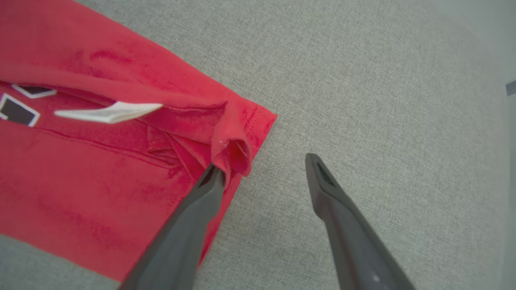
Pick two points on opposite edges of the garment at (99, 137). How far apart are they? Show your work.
Physical size ~ 15.1 cm
Opposite edges: (44, 249), (148, 40)
Size in pixels = sqrt((148 - 44)**2 + (249 - 40)**2) = 233 px
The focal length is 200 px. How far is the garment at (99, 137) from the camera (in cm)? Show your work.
Distance = focal length * physical size / size in pixels = 200 * 15.1 / 233 = 13.0 cm
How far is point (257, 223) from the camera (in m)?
0.143
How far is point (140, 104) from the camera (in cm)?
10.6
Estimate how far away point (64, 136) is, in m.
0.127
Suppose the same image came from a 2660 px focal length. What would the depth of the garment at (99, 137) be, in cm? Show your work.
Distance = focal length * physical size / size in pixels = 2660 * 15.1 / 233 = 172.4 cm
